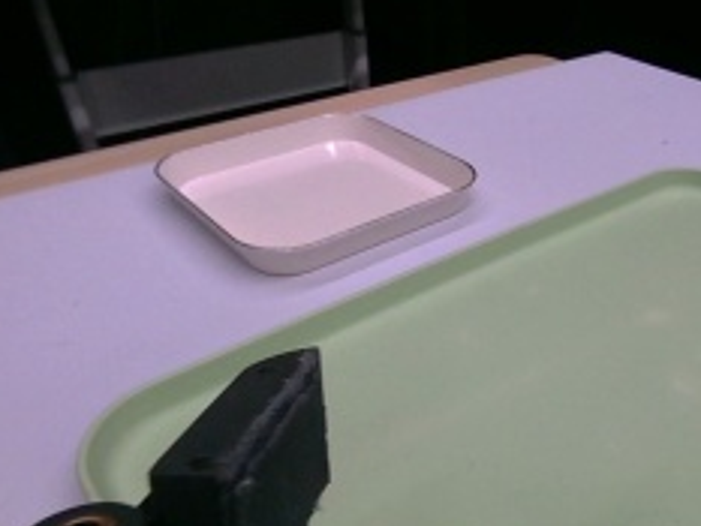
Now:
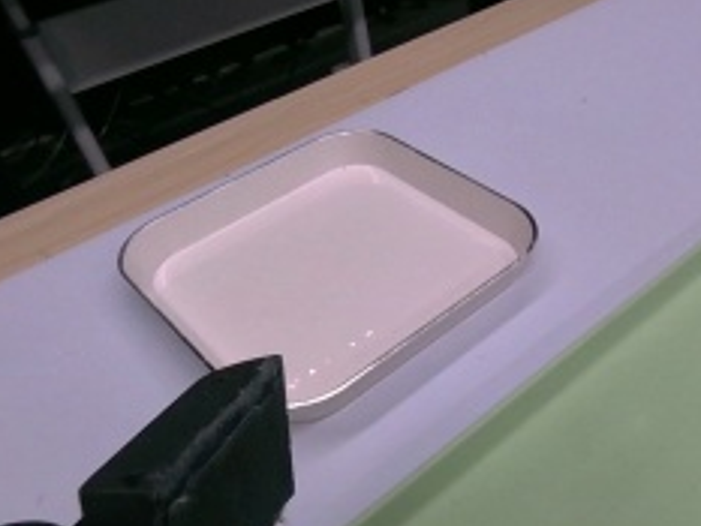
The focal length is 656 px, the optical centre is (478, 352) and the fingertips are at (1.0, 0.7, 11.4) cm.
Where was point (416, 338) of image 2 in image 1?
[376, 224]
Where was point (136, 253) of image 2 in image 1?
[171, 167]
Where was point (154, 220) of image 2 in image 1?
[188, 146]
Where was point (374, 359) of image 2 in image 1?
[342, 231]
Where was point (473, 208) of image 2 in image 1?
[431, 168]
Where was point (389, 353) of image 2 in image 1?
[354, 230]
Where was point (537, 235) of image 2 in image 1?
[475, 178]
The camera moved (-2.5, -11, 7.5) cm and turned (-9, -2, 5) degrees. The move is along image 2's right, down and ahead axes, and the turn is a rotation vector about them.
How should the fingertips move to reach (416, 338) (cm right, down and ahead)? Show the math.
Same point in image 1: (376, 224)
Lens distortion: small
With the camera's turn undone = (376, 224) rotated by (9, 2, -5) degrees = (380, 123)
Disparity in y = 123 - 338 = -215 px
Pixels from centre = 123 - 352 = -229 px
Depth = (focal length * move down - pixels from centre * move ahead) / disparity = (656 * (-11) - (-229) * 7.5) / (-215) = (-7216 - (-1717.5)) / (-215) = -5498.5 / (-215) = 25.6 cm
Right of the camera = (x - centre x) * depth / focal length = (416 - 478) * 25.6 / 656 = -2.4 cm
Down from the camera = (y - centre y) * depth / focal length = (338 - 352) * 25.6 / 656 = -0.5 cm
From the fingertips = (right, down, depth) - fingertips = (-2.4, -0.5, 25.6) - (1.0, 0.7, 11.4) = (-3.4, -1.2, 14.2) cm
Between the fingers? no
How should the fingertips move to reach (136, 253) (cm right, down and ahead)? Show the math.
Same point in image 1: (171, 167)
Lens distortion: small
With the camera's turn undone = (171, 167) rotated by (9, 2, -5) degrees = (162, 82)
Disparity in y = 82 - 253 = -171 px
Pixels from centre = 82 - 352 = -270 px
Depth = (focal length * move down - pixels from centre * move ahead) / disparity = (656 * (-11) - (-270) * 7.5) / (-171) = (-7216 - (-2025)) / (-171) = -5191 / (-171) = 30.4 cm
Right of the camera: about -16.0 cm
Down from the camera: about -4.6 cm
From the fingertips = (right, down, depth) - fingertips = (-16.0, -4.6, 30.4) - (1.0, 0.7, 11.4) = (-17.0, -5.3, 19.0) cm
Between the fingers? no
